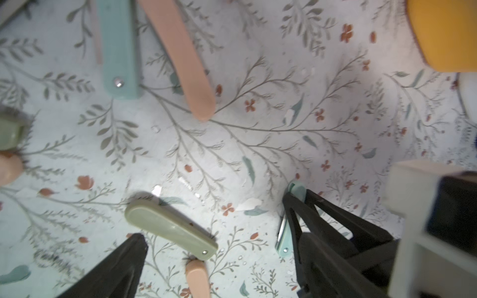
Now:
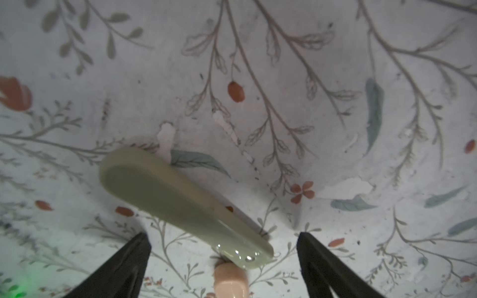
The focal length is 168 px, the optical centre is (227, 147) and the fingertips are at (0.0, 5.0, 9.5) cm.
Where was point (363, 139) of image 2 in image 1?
[249, 179]
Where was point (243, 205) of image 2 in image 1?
[198, 221]
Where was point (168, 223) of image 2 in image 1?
[157, 238]
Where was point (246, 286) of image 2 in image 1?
[207, 274]
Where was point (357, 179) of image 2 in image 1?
[253, 198]
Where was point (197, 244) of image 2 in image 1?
[174, 250]
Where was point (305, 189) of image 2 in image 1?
[228, 207]
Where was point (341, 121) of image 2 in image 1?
[236, 173]
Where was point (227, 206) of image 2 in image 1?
[189, 223]
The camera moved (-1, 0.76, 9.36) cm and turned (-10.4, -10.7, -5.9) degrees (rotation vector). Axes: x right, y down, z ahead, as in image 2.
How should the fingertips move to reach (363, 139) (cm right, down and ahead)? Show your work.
Same point in image 1: (249, 179)
Lens distortion: small
Corrected for the turn = (249, 179) rotated by (10.4, 10.7, 5.9) degrees = (279, 153)
Parallax in x = 279 − 363 = -84 px
Pixels from centre = 279 − 227 = 52 px
Depth = (focal length × move right − pixels from centre × move ahead) / parallax = (168 × (-1) − 52 × 9.36) / (-84) = (-168 − 486.72) / (-84) = -654.72 / (-84) = 7.8 cm
Right of the camera = (x − centre x) × depth / focal length = (363 − 227) × 7.8 / 168 = 6.3 cm
Down from the camera = (y − centre y) × depth / focal length = (139 − 147) × 7.8 / 168 = -0.4 cm
From the fingertips = (right, down, depth) − fingertips = (6.3, -0.4, 7.8) − (0.0, 5.0, 9.5) = (6.3, -5.4, -1.7) cm
Is that point where the fingertips would close? no
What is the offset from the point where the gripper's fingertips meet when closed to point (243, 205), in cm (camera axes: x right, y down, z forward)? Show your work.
Same point in image 1: (198, 221)
Lens distortion: small, but non-square pixels can throw off triangulation
Depth ≈ 8.8 cm
Right of the camera ≈ 0.9 cm
Down from the camera ≈ 2.9 cm
From the fingertips = (right, down, depth) − fingertips = (0.9, 2.9, 8.8) − (0.0, 5.0, 9.5) = (0.9, -2.1, -0.7) cm
Is that point where the fingertips would close? no
